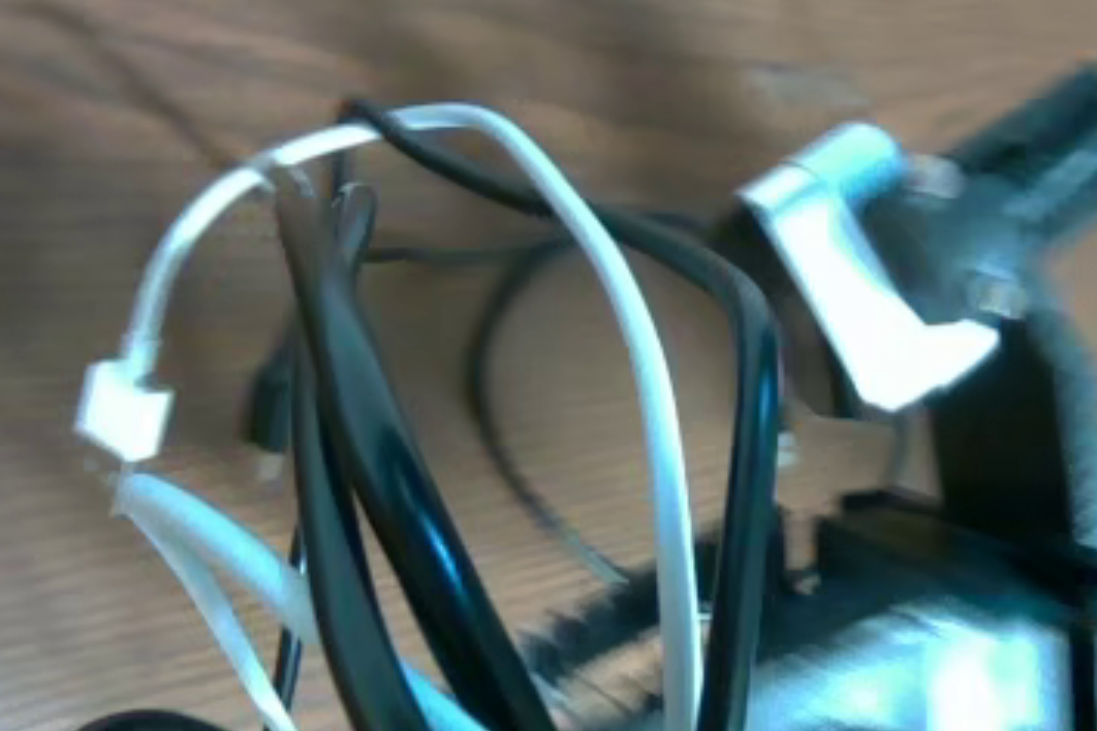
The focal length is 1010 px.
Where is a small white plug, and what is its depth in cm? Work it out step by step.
Position in the image: (125, 410)
Endpoints: (99, 447), (141, 382)
Apparent size = √((141 - 99)² + (447 - 382)²) = 77 px
Actual size ≈ 1.8 cm
Distance from the camera = focal length · actual size / apparent size = 1010 · 1.8 / 77 = 23.6 cm
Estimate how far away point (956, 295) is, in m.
0.143
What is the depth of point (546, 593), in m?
0.322
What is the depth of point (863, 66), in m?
0.478
